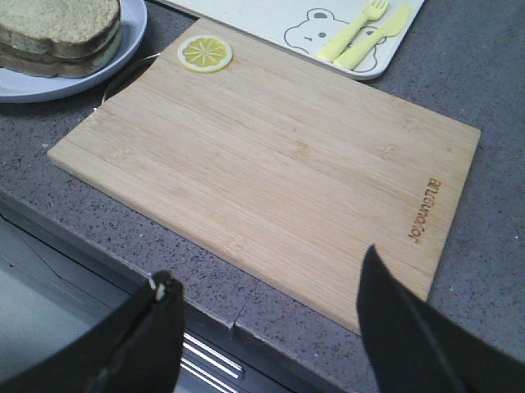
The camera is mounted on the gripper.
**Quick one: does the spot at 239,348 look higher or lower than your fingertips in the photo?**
lower

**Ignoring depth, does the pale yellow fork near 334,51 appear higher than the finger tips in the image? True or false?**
true

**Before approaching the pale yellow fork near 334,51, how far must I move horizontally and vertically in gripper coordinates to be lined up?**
right: 3.1 in, up: 2.1 in

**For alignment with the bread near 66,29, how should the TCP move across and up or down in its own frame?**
left: 7.5 in, up: 3.0 in

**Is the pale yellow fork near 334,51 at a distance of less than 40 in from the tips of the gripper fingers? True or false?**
true

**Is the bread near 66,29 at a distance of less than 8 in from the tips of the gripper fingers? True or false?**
false

